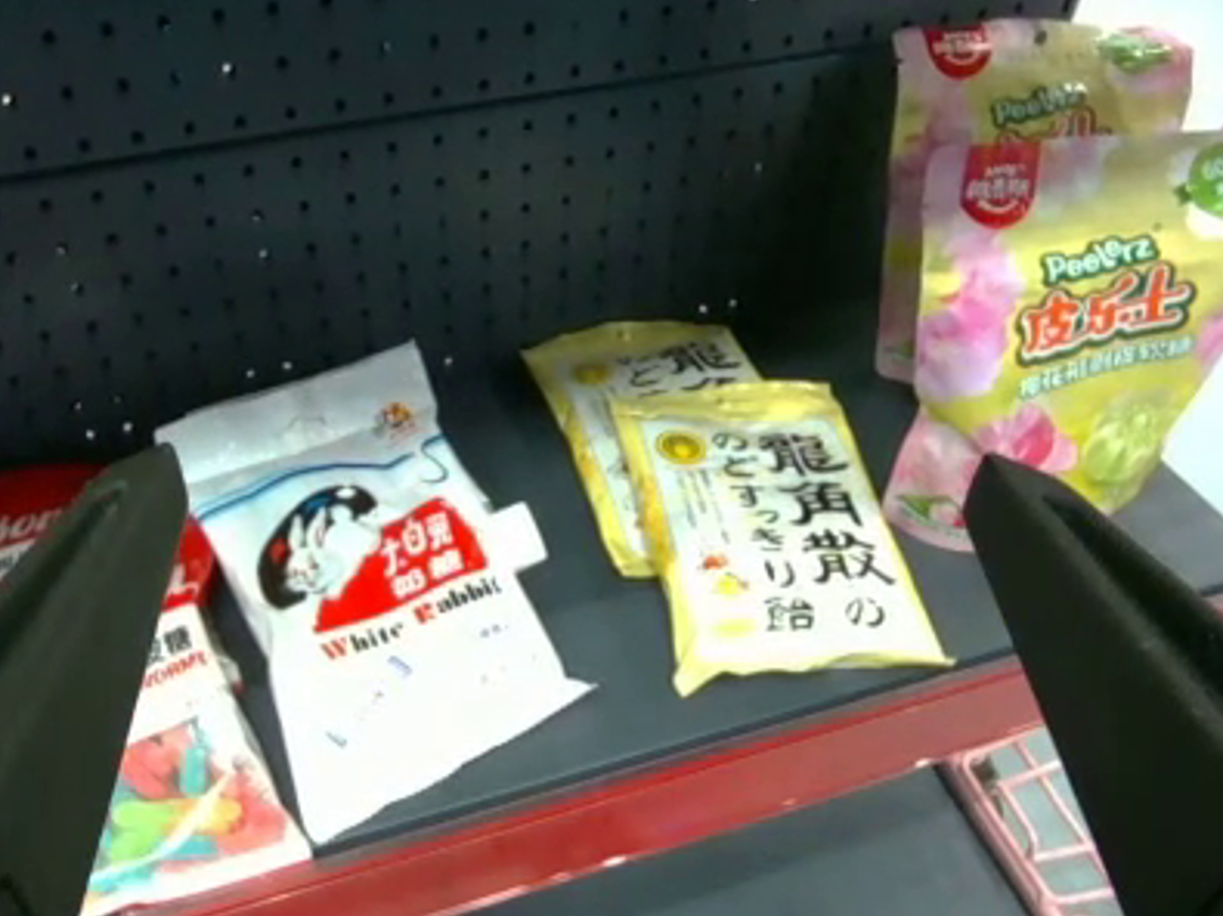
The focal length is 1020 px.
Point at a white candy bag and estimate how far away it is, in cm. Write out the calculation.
Location: (339, 502)
Edges: (251, 630), (489, 511)
Size in pixels = √((489 − 251)² + (630 − 511)²) = 266 px
True size ≈ 12.4 cm
Depth = focal length × true size / size in pixels = 1020 × 12.4 / 266 = 47.5 cm
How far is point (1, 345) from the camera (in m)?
0.52
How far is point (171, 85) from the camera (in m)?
0.46
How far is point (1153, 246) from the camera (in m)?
0.44
